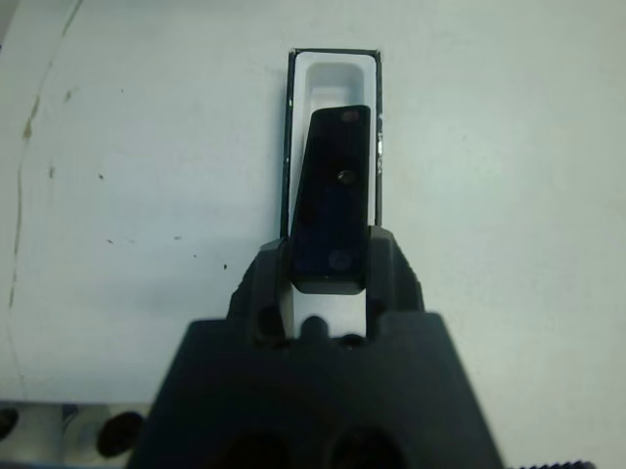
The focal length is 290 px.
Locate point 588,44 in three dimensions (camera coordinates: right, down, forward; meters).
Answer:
(0.171, -0.133, 0.178)

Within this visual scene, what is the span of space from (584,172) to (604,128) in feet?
0.11

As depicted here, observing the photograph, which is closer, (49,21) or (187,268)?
(187,268)

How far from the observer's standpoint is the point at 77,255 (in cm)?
15.9

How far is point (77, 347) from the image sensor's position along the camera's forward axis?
5.97 inches

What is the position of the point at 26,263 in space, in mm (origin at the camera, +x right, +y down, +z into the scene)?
(-166, 7, 159)

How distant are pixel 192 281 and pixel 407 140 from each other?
0.14m

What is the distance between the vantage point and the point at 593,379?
149 mm

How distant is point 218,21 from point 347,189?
15.4cm

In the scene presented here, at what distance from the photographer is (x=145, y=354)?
151 mm

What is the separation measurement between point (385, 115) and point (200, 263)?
0.445 ft

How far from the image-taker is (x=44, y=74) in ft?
0.58

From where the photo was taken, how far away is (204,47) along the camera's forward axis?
0.583ft

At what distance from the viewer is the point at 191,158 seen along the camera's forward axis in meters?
0.17

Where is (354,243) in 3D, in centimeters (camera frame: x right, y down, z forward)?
(1.2, -0.3, 10.8)

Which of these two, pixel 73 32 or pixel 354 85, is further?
pixel 73 32

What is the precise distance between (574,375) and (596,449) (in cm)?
4.0

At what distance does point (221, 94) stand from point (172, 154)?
0.153 feet

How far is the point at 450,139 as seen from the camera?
0.17 meters

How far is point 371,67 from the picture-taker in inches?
5.95
